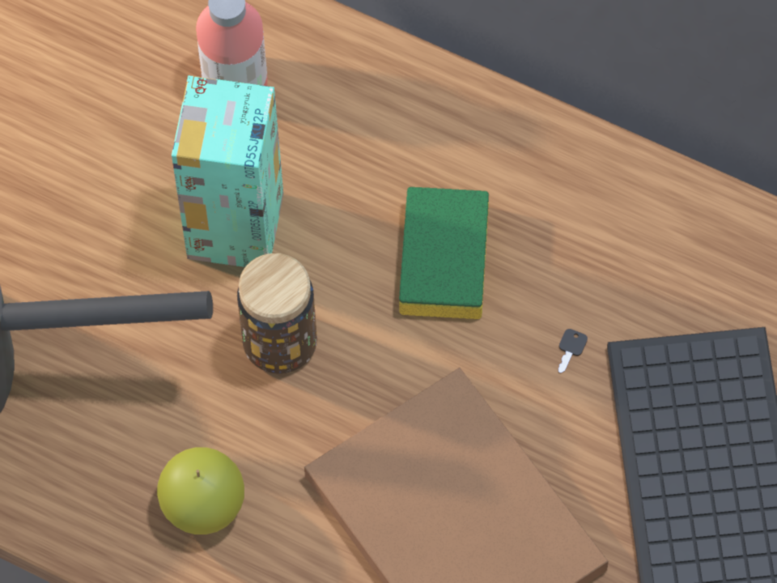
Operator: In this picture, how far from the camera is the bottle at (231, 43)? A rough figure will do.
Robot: 2.8 meters or so.
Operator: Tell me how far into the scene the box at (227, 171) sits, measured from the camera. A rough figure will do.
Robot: I'd say 2.7 meters.
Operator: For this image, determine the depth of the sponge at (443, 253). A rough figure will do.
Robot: Estimated at 2.8 meters.
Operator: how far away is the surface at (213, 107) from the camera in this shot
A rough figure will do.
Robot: The depth is 2.7 meters.
